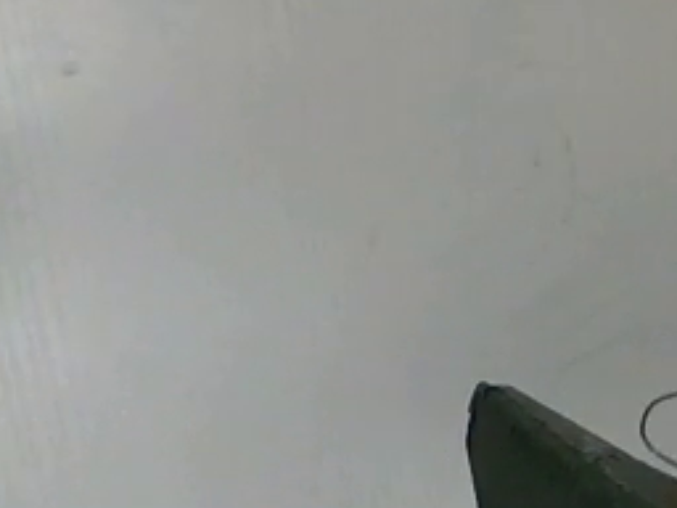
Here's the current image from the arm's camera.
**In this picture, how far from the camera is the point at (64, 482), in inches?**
Roughly 11.4 inches.

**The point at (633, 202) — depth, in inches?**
Roughly 16.7 inches.

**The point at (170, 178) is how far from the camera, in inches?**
Roughly 11.5 inches.

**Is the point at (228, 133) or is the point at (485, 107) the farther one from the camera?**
The point at (485, 107).

